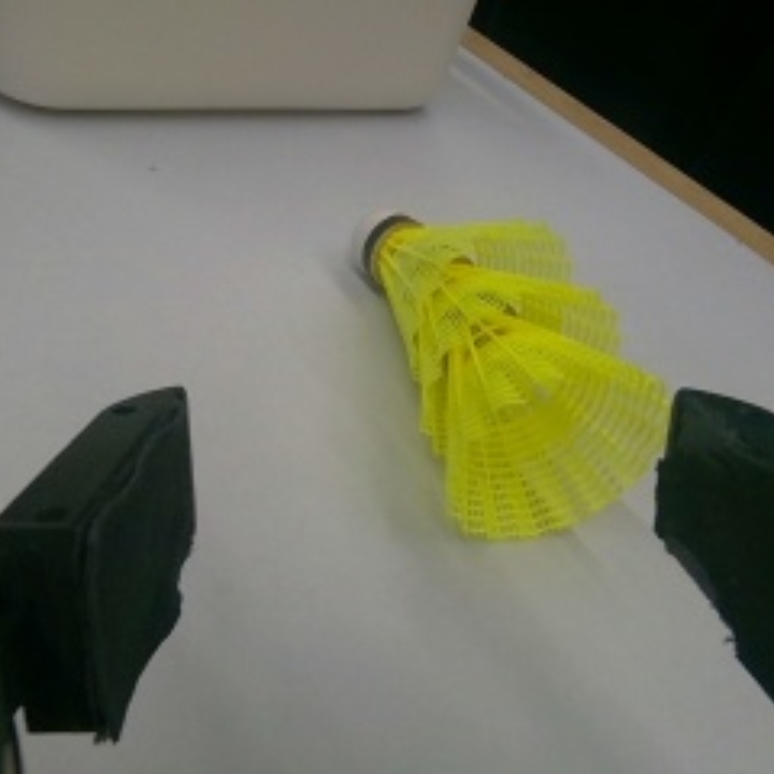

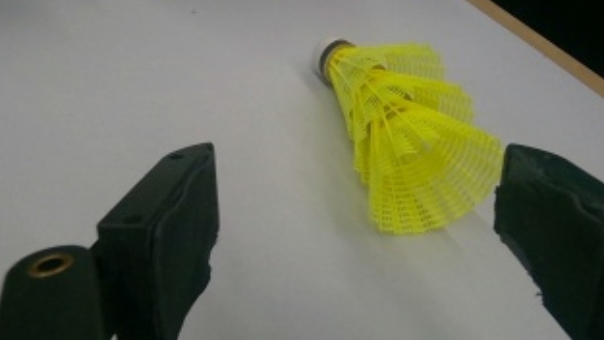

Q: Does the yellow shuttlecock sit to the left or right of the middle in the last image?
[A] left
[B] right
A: [B] right
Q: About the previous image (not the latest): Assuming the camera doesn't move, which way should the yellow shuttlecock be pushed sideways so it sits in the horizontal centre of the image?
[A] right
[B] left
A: [B] left
